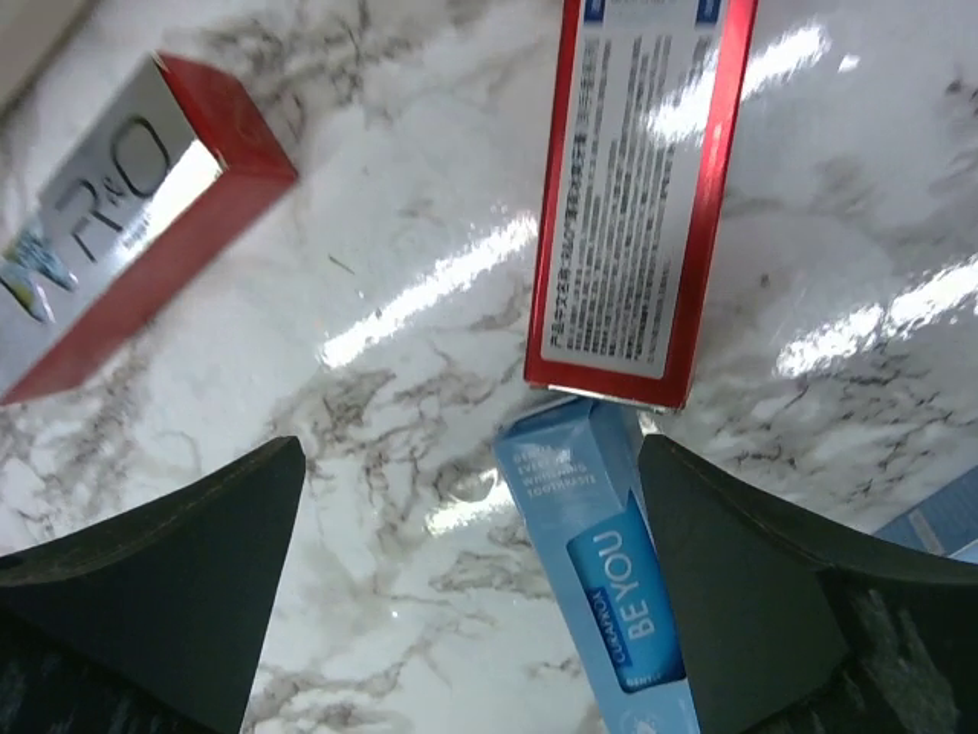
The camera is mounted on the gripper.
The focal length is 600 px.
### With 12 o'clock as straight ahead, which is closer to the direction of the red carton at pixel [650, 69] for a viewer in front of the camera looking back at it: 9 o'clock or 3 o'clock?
9 o'clock

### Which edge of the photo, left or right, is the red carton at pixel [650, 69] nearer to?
right

